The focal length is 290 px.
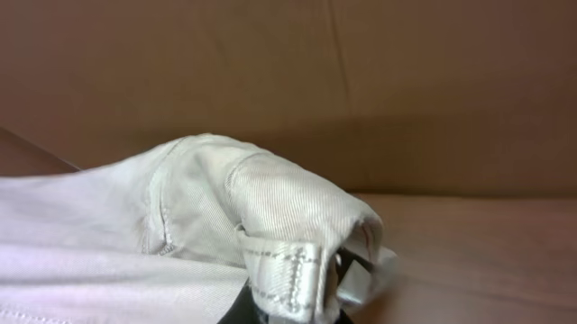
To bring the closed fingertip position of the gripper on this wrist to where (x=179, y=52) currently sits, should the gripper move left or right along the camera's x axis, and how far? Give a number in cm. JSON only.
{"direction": "left", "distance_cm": 14.0}

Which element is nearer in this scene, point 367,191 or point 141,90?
point 141,90

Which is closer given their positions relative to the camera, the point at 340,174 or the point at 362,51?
the point at 362,51

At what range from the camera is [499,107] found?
1.229ft

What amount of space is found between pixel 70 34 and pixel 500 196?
2.398 feet

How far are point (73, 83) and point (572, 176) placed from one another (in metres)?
0.826

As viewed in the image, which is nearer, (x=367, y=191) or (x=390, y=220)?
(x=390, y=220)

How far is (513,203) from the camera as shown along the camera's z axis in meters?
0.511

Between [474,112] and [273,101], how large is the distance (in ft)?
0.912

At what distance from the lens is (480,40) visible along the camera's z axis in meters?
0.306

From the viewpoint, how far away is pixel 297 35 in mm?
338

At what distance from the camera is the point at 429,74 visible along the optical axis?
0.352m

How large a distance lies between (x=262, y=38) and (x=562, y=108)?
37.8 centimetres

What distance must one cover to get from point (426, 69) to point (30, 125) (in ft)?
2.639

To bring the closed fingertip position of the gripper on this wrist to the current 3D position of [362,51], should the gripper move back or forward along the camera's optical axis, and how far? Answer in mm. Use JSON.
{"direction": "forward", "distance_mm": 248}

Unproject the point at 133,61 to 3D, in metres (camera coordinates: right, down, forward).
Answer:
(-0.217, -0.142, 0.415)

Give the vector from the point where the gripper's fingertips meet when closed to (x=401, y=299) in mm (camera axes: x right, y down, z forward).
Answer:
(190, 193, 382)

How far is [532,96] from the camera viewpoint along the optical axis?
1.152 feet

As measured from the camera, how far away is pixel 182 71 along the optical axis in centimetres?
41.8

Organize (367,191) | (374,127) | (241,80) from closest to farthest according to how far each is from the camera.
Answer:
(241,80)
(374,127)
(367,191)

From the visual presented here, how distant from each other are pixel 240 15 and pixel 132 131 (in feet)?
1.270

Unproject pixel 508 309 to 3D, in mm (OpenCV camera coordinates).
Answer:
(327, 219, 427)

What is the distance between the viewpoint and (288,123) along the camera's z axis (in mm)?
480

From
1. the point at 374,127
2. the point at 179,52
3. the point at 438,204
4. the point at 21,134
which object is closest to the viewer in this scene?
the point at 179,52

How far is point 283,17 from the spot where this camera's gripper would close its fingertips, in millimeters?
297

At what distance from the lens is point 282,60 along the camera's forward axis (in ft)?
1.228

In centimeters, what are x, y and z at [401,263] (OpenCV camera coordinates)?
(20.3, 18.0, 51.0)
